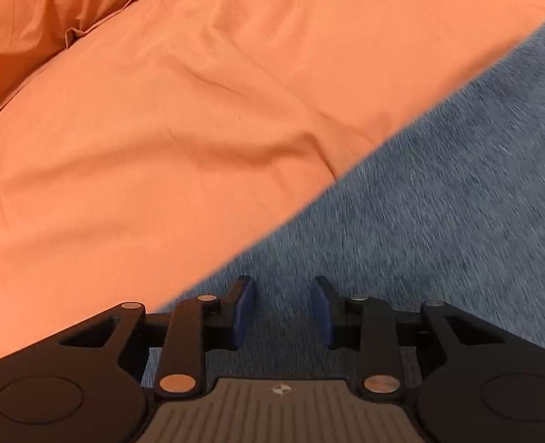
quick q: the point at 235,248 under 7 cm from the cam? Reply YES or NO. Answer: NO
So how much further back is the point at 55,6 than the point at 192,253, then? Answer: Around 19.7 cm, I think.
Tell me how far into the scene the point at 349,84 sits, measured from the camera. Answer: That's 17.5 cm.
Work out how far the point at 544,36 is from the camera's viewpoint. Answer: Maybe 13.7 cm.
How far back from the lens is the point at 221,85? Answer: It's roughly 20.3 cm from the lens.
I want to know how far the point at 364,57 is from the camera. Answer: Approximately 18.3 cm.
